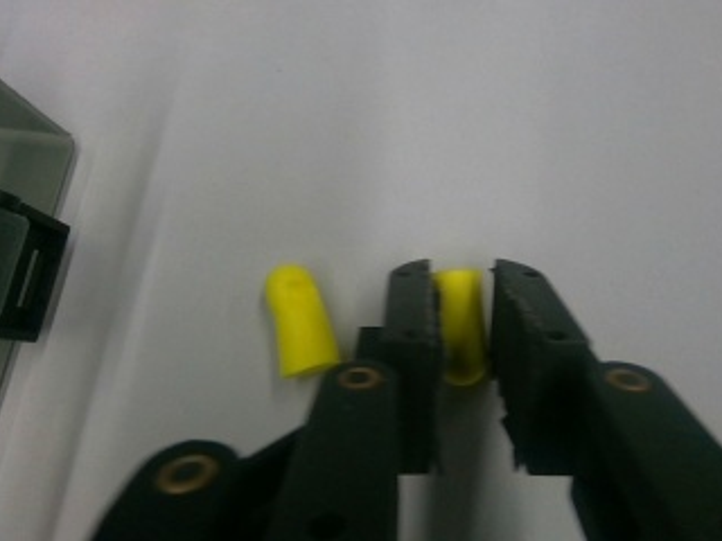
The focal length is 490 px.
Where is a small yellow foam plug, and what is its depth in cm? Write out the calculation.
Position in the image: (307, 350)
Endpoints: (291, 263), (311, 372)
Span in the image = √((311 − 291)² + (372 − 263)²) = 111 px
Actual span ≈ 2.5 cm
Distance = focal length × actual span ÷ span in the image = 490 × 2.5 ÷ 111 = 11.0 cm
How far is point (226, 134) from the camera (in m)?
0.126
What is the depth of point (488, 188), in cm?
12.4
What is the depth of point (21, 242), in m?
0.095
